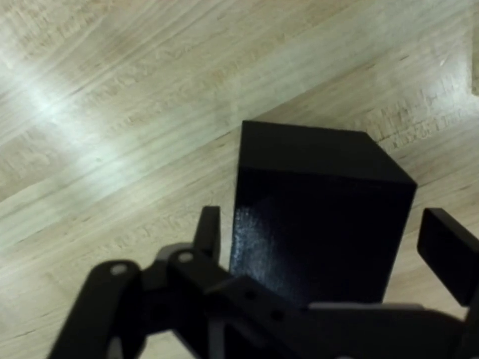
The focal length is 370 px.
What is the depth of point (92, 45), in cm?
18.2
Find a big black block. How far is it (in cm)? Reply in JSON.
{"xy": [325, 191], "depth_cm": 13.1}
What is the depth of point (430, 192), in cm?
20.8
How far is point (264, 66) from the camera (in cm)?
18.4
